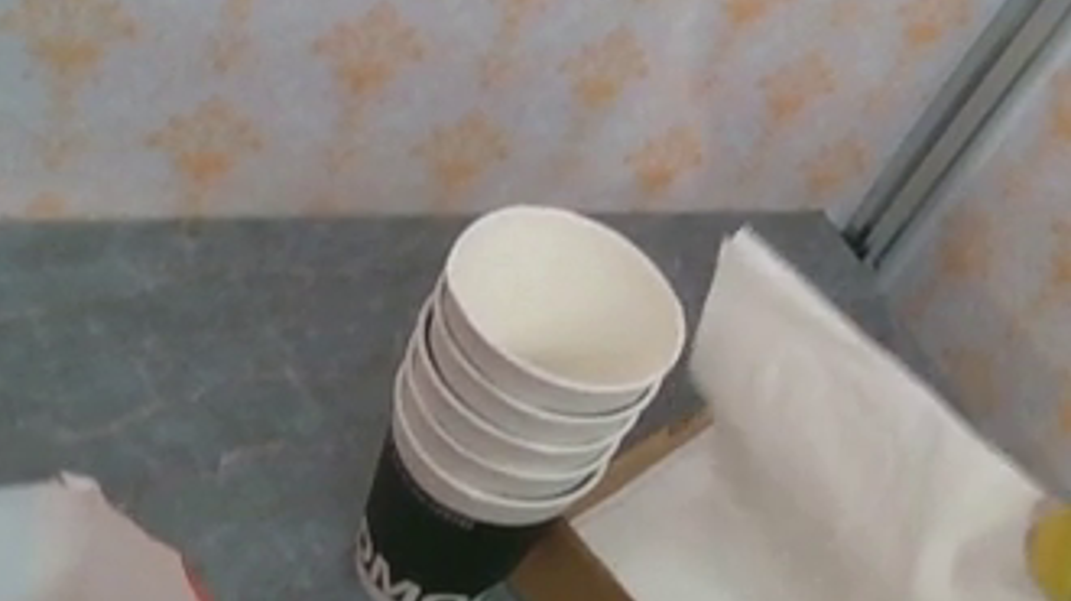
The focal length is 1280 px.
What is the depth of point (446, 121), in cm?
69.6
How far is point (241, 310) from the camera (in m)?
0.63
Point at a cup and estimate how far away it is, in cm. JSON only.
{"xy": [556, 306], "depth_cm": 45.9}
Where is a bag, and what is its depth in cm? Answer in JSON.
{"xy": [24, 599], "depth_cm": 23.0}
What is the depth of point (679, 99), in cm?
75.9
